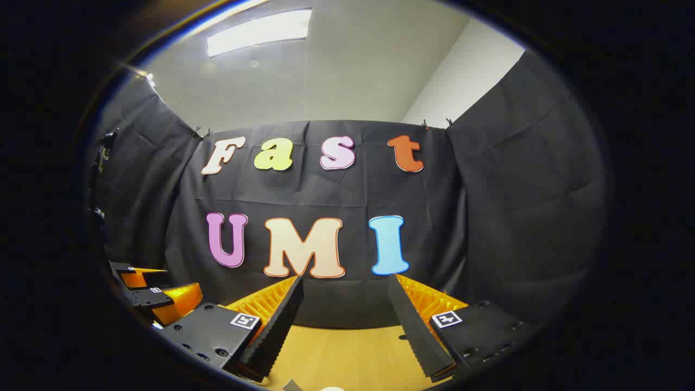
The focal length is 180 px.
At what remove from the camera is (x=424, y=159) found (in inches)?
38.00

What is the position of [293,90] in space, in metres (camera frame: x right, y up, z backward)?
(-0.726, 1.663, -1.827)

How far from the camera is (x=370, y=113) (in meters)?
2.352

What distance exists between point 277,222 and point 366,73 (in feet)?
6.871

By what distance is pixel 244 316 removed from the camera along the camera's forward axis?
6.6cm

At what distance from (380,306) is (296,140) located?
3.803ft

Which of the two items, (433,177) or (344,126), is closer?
(433,177)

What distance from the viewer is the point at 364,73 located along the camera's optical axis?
156.3 cm

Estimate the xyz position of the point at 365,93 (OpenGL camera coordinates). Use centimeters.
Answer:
(23.9, 163.3, -192.9)

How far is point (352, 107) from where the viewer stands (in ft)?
7.294

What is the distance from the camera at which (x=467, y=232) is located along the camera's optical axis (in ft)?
2.558

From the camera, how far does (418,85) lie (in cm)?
166.2

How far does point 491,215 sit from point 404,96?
6.986 feet

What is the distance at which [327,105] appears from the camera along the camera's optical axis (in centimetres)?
216.7

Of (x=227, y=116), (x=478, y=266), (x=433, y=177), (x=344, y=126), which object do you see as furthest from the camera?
(x=227, y=116)

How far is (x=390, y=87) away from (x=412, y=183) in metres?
1.813

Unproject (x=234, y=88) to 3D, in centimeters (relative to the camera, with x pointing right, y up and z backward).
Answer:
(-157.2, 176.0, -152.1)

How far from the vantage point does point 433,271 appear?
724 millimetres

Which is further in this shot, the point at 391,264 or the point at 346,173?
the point at 346,173

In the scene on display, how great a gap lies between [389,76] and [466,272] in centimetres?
235.0

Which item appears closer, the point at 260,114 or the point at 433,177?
the point at 433,177

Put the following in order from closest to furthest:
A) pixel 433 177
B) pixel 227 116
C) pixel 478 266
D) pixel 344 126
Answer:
pixel 478 266 → pixel 433 177 → pixel 344 126 → pixel 227 116

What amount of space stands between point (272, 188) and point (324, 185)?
288mm
